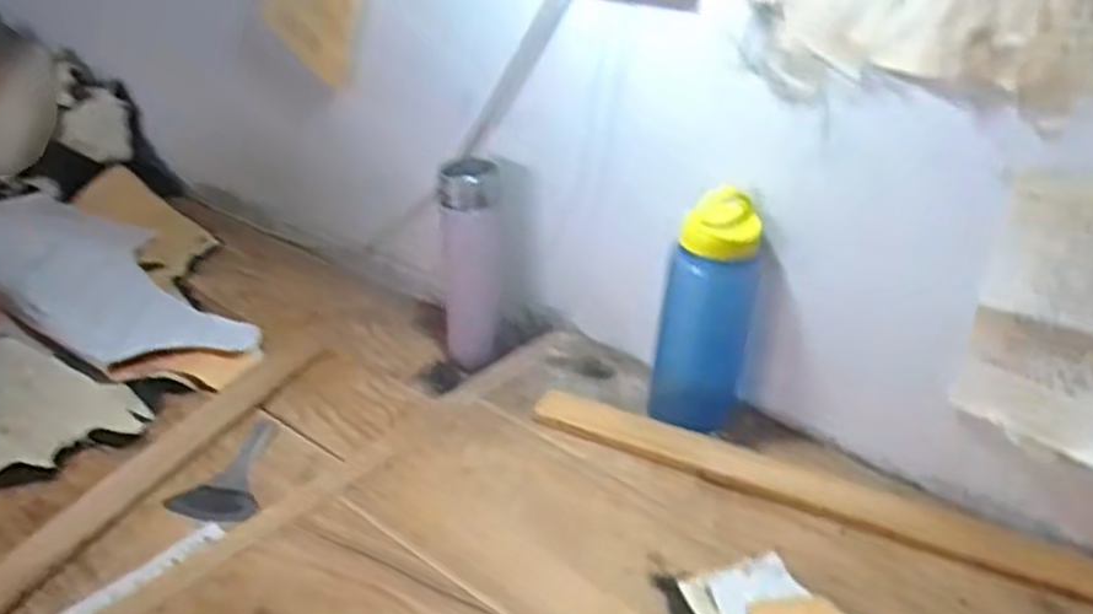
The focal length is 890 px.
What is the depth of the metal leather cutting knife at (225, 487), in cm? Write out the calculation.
Opposite edges: (174, 513), (277, 425)
True size across the view ≈ 13.1 cm
Apparent size = √((277 − 174)² + (513 − 425)²) = 135 px
Distance from the camera = focal length × true size / apparent size = 890 × 13.1 / 135 = 86.4 cm
